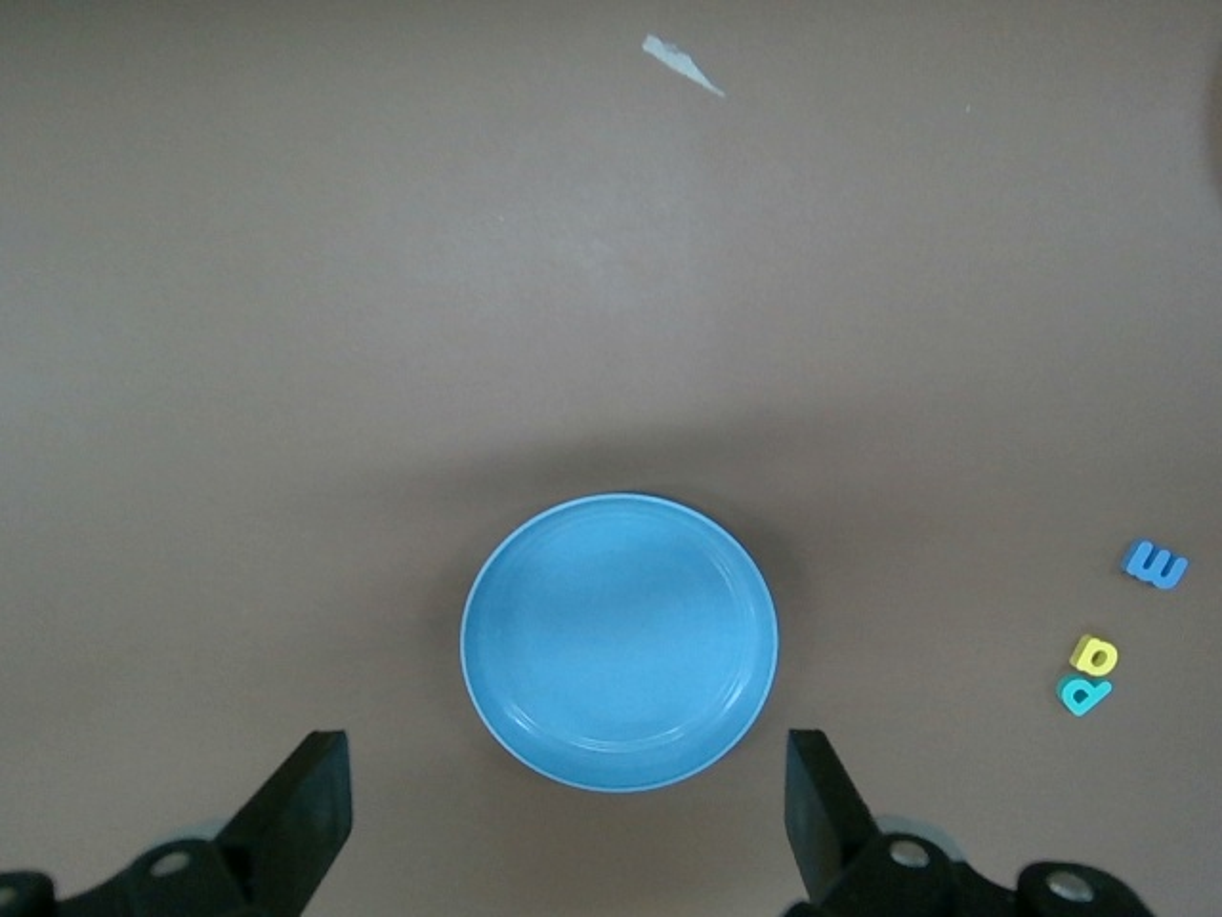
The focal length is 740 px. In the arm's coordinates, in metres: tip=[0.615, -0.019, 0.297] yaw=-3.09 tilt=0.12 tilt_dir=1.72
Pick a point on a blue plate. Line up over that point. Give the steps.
Blue plate: at (621, 619)
Where the gripper would land: (594, 466)
Gap right in the picture: about 0.015 m
Gap up in the picture: about -0.099 m
Picture right, in the arm's axes = (cos(yaw), sin(yaw)) = (cos(-3.09), sin(-3.09)) = (-0.999, -0.052)
Picture up, in the arm's axes = (-sin(yaw), cos(yaw)) = (0.052, -0.999)
Move = gap right * picture right + gap up * picture up = 0.015 * (-0.999, -0.052) + (-0.099) * (0.052, -0.999) = (-0.020, 0.098) m
Goal = tip + move = (0.615, -0.019) + (-0.020, 0.098) = (0.595, 0.079) m
Distance to move = sqrt((-0.020)^2 + 0.098^2) = 0.100 m
Lined up already (within 0.02 m)? 0.100 >= 0.02, so no
